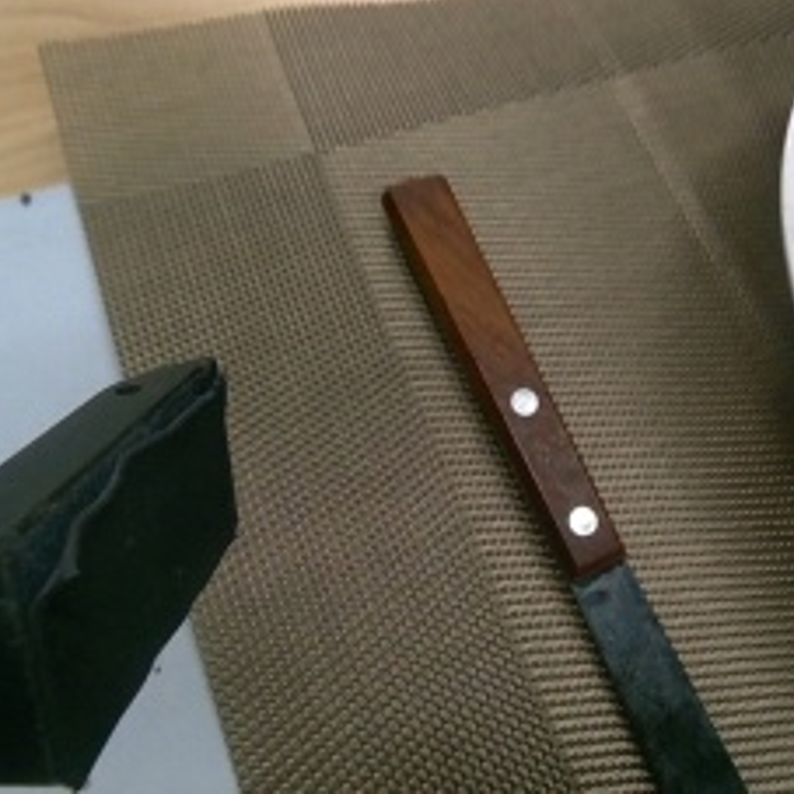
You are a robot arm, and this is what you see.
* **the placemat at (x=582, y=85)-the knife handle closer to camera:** the knife handle
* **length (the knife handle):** 4 inches
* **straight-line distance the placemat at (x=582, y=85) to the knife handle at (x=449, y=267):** 3 inches
